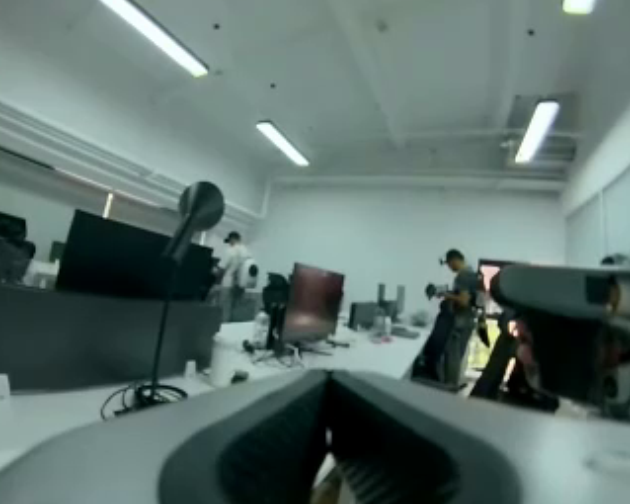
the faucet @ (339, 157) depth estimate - Not in view.
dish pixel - No dish visible.
